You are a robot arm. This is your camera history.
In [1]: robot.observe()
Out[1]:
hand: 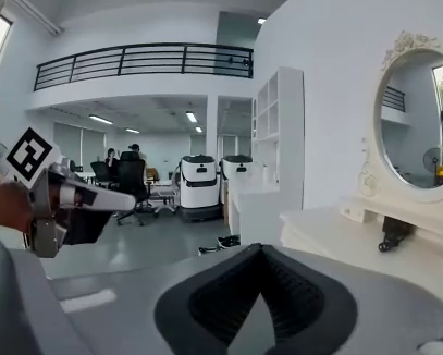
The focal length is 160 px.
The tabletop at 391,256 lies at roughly 0.31 m from the camera.
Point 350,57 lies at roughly 0.64 m from the camera.
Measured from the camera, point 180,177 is 2.83 m away.
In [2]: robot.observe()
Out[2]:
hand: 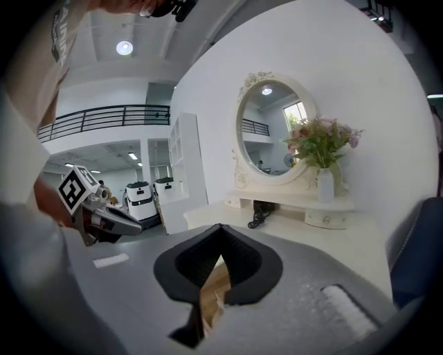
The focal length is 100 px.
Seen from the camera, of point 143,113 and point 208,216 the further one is point 143,113.
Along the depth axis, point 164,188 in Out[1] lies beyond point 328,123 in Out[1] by 2.25 m.
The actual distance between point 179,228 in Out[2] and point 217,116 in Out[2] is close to 1.32 m.
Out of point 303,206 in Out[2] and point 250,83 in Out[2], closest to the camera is point 303,206 in Out[2].
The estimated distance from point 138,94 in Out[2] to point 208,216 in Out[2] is 4.37 m.
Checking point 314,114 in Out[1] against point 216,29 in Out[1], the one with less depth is point 314,114 in Out[1].
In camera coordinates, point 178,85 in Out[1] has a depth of 3.11 m.
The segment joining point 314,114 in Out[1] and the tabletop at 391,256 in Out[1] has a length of 1.12 m.
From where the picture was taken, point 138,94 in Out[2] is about 2.44 m away.
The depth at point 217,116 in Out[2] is 0.96 m.
